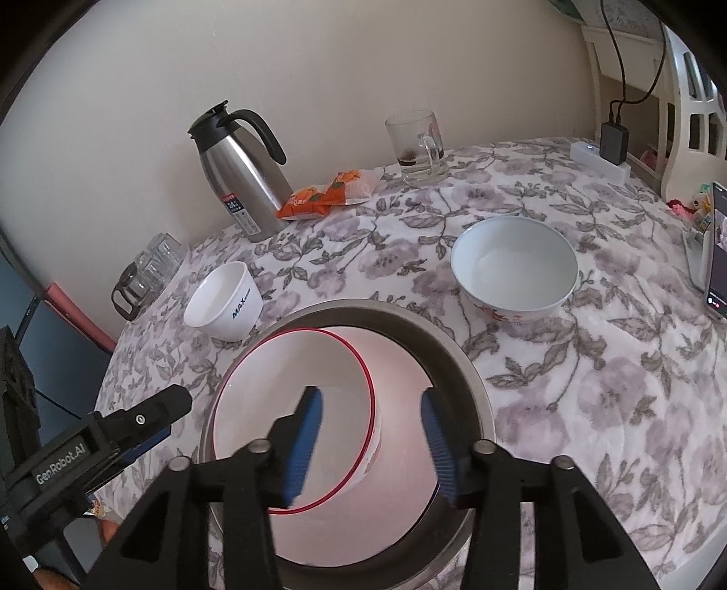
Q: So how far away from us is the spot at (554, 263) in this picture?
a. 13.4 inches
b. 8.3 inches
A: b. 8.3 inches
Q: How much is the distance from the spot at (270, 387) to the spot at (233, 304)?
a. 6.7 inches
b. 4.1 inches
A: a. 6.7 inches
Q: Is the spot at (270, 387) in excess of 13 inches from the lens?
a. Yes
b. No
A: b. No
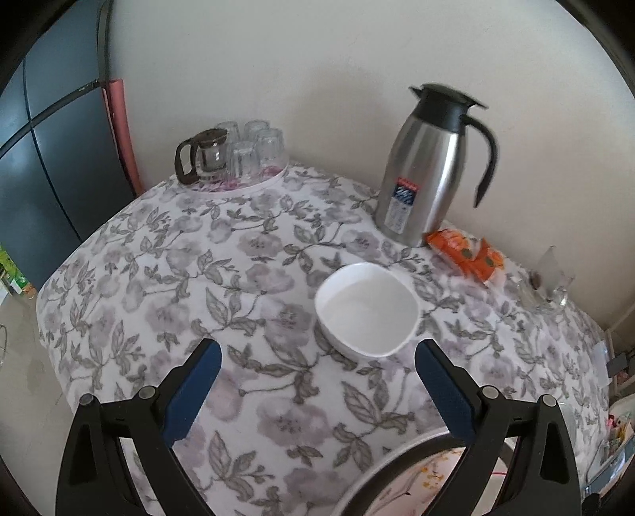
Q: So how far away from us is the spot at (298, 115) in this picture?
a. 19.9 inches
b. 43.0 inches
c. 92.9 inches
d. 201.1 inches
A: a. 19.9 inches
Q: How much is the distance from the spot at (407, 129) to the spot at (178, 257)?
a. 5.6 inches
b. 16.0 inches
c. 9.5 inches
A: b. 16.0 inches
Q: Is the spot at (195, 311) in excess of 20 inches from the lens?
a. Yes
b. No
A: b. No
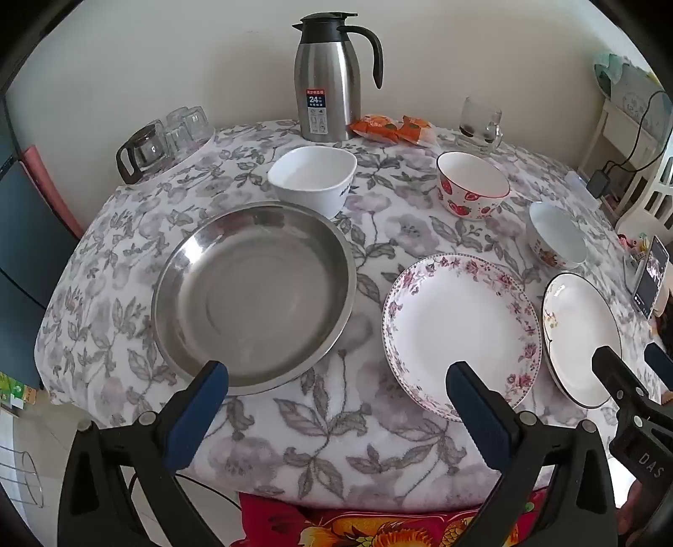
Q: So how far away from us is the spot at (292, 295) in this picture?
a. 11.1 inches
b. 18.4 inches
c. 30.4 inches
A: a. 11.1 inches
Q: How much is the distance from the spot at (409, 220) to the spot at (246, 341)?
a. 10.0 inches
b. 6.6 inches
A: a. 10.0 inches
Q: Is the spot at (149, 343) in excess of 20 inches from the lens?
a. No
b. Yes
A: a. No
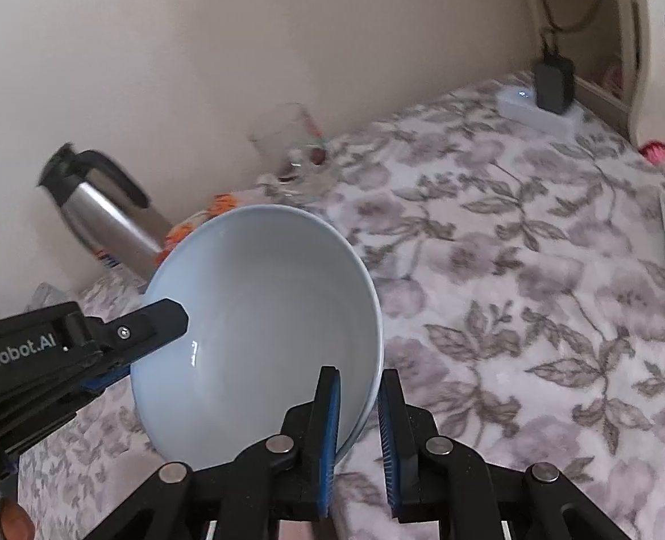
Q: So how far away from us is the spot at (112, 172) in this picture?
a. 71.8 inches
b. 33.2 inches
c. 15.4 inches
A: c. 15.4 inches
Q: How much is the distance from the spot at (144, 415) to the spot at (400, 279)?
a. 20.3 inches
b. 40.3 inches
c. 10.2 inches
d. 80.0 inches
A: c. 10.2 inches
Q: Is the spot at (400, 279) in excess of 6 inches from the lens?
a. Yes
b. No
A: a. Yes
